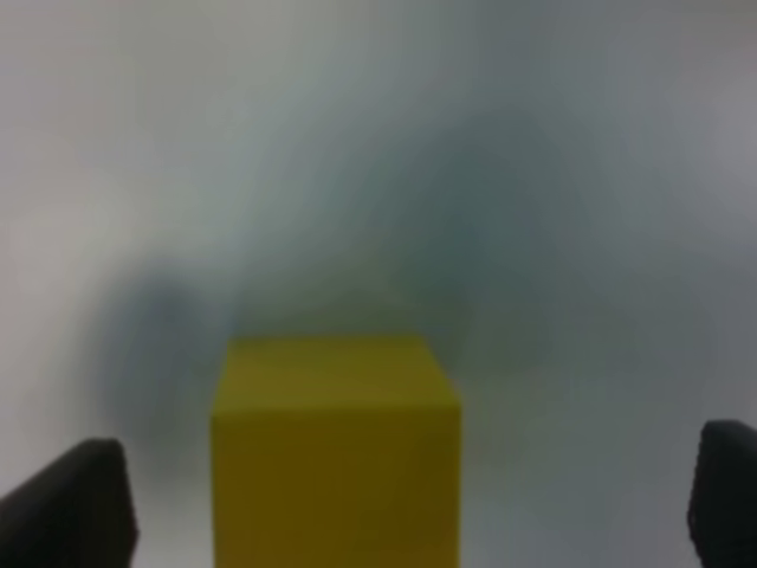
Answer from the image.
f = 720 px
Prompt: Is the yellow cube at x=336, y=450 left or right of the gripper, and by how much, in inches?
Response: 0.4 left

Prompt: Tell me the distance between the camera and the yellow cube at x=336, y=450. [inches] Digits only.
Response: 4.3

